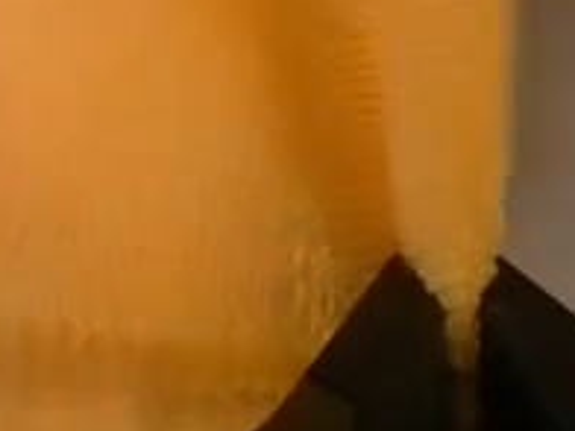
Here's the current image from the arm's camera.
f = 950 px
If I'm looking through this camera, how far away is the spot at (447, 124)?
Approx. 120 mm.

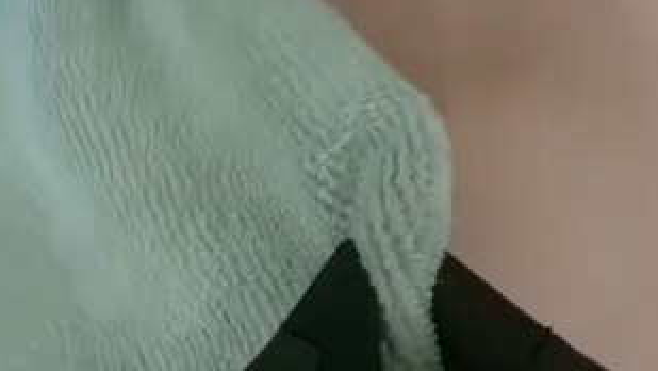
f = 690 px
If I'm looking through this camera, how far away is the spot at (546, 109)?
Approx. 164 mm.

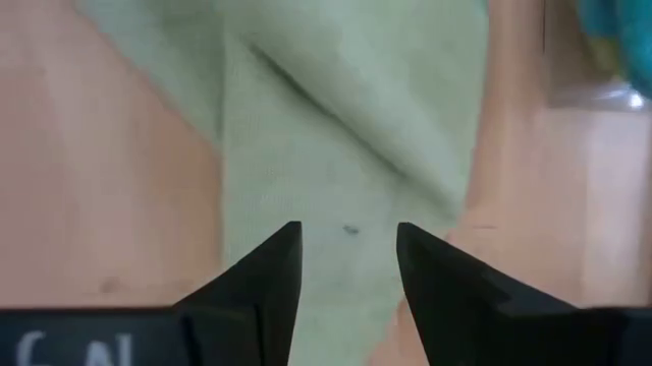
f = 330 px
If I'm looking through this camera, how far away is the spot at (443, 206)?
Approx. 228 mm.

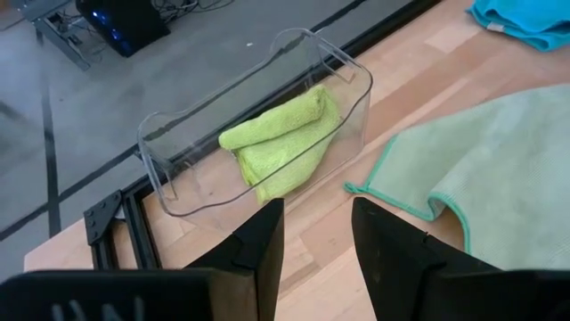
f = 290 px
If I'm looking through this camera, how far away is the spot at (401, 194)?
Approx. 332 mm.

